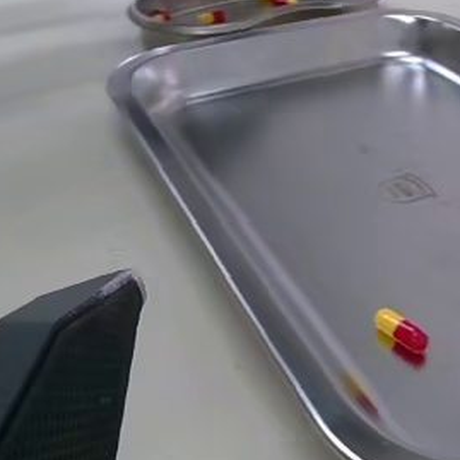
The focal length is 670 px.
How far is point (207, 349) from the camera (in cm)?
22.0
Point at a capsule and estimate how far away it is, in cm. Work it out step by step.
Position in the image: (394, 325)
Edge pixels: (376, 314), (426, 347)
Apparent size = √((426 − 376)² + (347 − 314)²) = 60 px
True size ≈ 2.0 cm
Depth = focal length × true size ÷ apparent size = 670 × 2.0 ÷ 60 = 22.3 cm
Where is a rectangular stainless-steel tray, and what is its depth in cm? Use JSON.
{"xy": [347, 159], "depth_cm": 31.6}
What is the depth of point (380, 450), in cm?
16.0
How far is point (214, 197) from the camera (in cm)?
28.9
